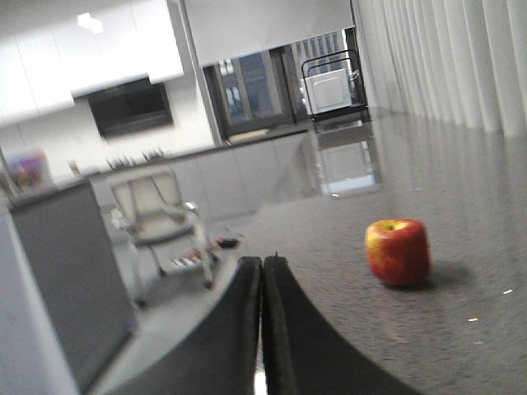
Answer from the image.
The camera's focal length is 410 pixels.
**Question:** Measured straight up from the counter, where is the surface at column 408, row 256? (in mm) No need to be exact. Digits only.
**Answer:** 38

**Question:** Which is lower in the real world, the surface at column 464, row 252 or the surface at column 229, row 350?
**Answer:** surface at column 464, row 252

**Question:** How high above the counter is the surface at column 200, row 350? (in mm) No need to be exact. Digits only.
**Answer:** 168

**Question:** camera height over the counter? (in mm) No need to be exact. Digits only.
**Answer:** 208

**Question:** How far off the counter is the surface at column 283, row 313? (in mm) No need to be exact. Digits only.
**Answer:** 164

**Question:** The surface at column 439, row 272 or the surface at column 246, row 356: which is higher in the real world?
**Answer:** surface at column 246, row 356

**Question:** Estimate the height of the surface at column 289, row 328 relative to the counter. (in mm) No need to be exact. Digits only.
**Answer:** 164

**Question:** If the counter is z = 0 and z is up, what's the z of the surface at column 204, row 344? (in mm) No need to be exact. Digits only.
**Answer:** 168

